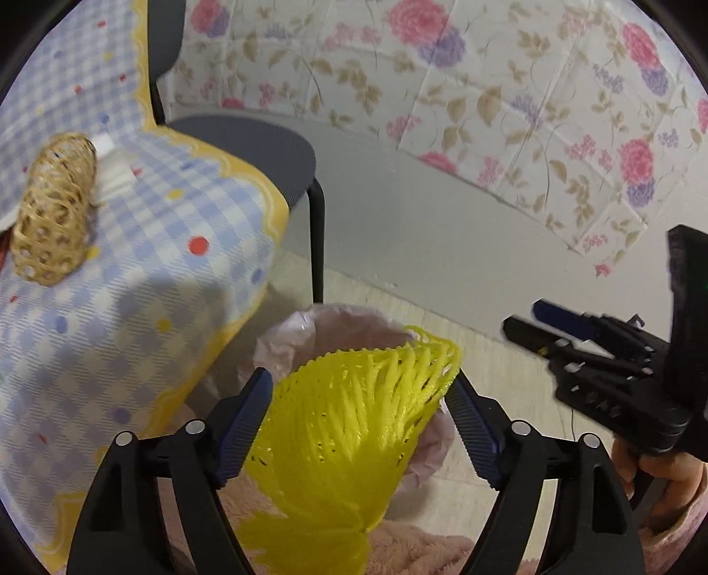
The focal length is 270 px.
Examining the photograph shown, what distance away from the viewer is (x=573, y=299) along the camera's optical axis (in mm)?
565

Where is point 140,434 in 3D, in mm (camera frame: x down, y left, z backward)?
(105, 170, -145)

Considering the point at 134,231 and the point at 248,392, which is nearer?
the point at 248,392

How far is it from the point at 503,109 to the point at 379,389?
0.512m

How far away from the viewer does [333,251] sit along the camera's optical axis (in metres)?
0.751

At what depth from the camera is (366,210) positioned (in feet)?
2.018

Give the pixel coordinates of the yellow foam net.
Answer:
(354, 424)

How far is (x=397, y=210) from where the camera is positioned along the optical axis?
0.588 m

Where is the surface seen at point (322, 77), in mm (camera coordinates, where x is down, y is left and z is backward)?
(-440, 67, -399)

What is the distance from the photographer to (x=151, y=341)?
14.8 centimetres

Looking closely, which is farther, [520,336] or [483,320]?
[483,320]

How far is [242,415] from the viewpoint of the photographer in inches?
3.16

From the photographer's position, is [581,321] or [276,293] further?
[276,293]

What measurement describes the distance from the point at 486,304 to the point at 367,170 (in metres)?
0.472

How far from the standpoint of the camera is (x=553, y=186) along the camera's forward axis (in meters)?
0.404

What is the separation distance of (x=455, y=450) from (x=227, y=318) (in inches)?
24.09

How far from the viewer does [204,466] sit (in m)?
0.055

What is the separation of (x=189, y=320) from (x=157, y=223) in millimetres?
82
